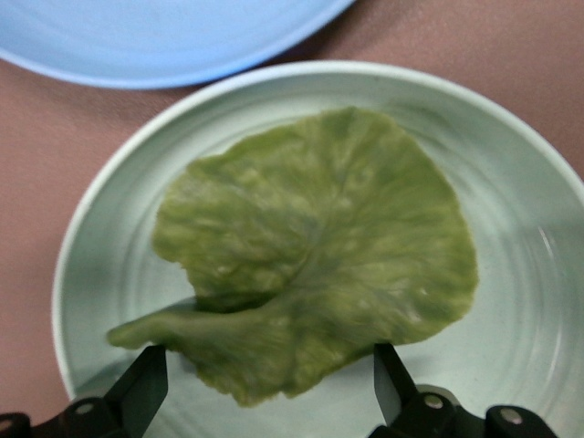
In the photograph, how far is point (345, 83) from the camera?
0.107 metres

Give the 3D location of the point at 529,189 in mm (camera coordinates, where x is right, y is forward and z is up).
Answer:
(77, 114, 10)

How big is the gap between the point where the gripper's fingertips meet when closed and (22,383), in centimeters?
12.4

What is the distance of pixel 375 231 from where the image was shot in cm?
13.2

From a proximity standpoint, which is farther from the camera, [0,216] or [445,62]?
[0,216]

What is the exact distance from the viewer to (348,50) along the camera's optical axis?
0.126 m

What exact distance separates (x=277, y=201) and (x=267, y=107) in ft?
0.111

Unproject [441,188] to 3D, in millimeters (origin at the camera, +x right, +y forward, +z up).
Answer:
(51, 123, 11)

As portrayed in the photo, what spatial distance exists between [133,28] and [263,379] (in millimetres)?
136

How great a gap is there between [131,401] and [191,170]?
0.082 metres

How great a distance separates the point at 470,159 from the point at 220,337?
10.9 cm

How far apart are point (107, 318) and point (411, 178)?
0.126m

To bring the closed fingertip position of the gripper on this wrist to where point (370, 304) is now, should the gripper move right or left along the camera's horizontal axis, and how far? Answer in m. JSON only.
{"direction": "right", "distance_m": 0.041}

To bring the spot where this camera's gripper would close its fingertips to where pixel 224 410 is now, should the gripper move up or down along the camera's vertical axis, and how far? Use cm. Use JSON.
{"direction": "down", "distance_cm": 2.4}

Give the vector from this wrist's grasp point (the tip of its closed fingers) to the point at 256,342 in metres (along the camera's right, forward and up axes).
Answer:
(-0.003, -0.031, 0.014)

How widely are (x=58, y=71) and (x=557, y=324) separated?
0.188 metres

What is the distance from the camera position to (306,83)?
10.7 centimetres

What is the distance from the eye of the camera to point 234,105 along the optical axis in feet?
0.371

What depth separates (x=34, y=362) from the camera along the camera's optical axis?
6.61 inches

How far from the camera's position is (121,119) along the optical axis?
137 mm

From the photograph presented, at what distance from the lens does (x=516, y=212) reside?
0.120 meters

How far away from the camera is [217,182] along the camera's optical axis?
0.130 meters

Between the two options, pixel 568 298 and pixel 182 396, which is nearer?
pixel 568 298

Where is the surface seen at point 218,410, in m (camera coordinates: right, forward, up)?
(-0.033, 0.155, -0.084)

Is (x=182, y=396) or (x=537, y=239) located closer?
(x=537, y=239)
